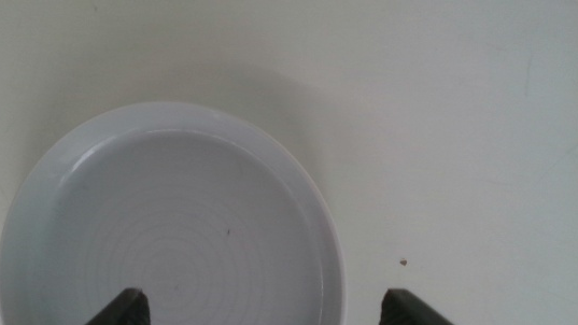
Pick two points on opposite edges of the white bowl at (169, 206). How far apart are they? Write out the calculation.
Physical span ≈ 16.7 cm
Edges: (1, 244), (337, 244)
Apparent span = 337 - 1 = 336 px
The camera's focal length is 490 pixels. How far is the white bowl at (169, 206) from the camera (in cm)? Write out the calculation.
Distance from the camera = focal length · physical span / apparent span = 490 · 16.7 / 336 = 24.4 cm
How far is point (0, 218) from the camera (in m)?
0.276
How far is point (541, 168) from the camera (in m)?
0.229
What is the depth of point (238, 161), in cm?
24.2
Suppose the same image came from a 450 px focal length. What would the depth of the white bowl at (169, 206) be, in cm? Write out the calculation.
Distance from the camera = focal length · physical span / apparent span = 450 · 16.7 / 336 = 22.4 cm
